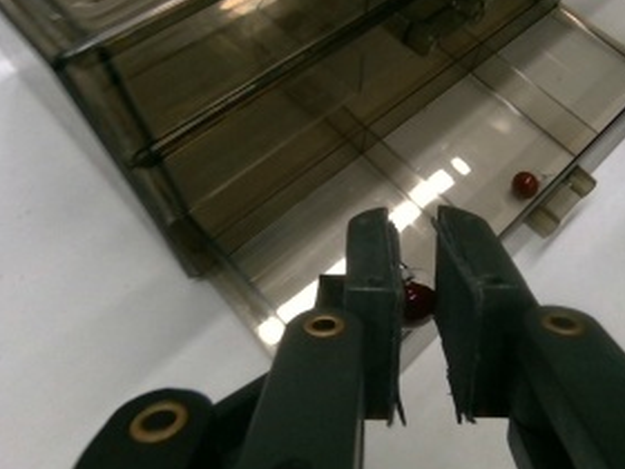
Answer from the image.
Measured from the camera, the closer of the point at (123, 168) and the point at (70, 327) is the point at (123, 168).
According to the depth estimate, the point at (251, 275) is 0.178 m from the camera.
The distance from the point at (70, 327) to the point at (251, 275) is 0.062 m.
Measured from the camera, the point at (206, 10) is 0.101 m away.
